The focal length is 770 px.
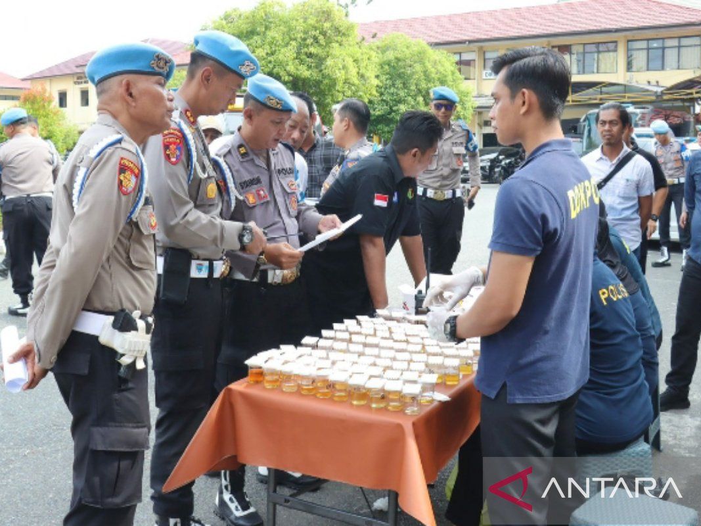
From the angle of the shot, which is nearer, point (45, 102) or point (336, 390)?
point (336, 390)

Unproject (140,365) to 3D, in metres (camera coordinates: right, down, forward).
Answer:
(-0.68, 0.33, 2.50)

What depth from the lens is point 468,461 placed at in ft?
10.6

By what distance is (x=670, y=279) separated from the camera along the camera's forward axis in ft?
31.6

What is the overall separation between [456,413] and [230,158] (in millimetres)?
1642

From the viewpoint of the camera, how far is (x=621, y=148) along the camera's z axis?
585 centimetres

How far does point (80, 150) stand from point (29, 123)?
6327 millimetres

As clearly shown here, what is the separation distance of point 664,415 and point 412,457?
3245mm

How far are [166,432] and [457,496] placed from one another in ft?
4.14

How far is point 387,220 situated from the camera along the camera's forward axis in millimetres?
4025

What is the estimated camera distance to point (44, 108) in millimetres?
20239

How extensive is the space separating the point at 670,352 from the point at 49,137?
18.4 metres

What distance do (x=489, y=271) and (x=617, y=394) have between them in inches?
49.0

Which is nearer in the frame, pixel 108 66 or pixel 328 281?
pixel 108 66

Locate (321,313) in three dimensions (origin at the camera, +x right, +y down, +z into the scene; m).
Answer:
(-0.16, 0.29, 4.31)

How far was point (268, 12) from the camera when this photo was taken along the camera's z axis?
28.6 meters

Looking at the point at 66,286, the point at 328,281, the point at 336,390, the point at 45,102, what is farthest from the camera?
the point at 45,102

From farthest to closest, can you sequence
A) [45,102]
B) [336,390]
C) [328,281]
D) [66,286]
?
[45,102]
[328,281]
[336,390]
[66,286]

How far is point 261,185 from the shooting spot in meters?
3.69

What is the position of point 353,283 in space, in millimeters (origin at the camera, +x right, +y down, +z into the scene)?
(15, 111, 4246)

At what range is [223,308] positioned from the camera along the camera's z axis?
339 cm

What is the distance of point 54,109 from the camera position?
21.6 m

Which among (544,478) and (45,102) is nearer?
(544,478)
